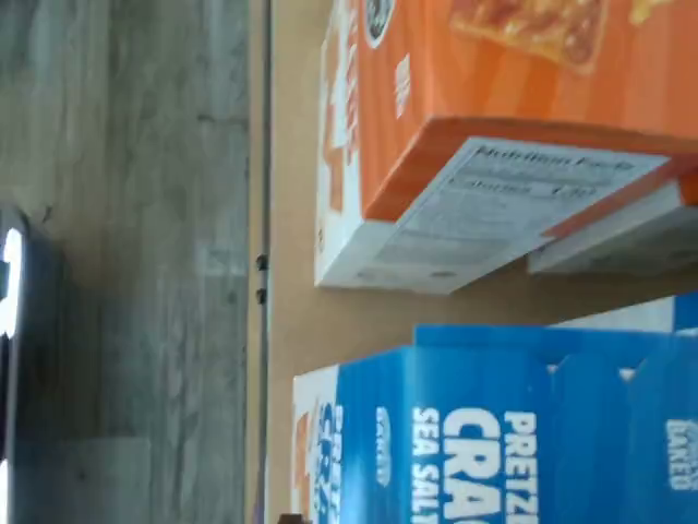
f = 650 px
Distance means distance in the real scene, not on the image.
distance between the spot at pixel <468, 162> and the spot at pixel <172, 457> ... 93.1 cm.
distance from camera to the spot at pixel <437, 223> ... 21.4 cm.
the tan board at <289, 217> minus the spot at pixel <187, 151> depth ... -74.3 cm.
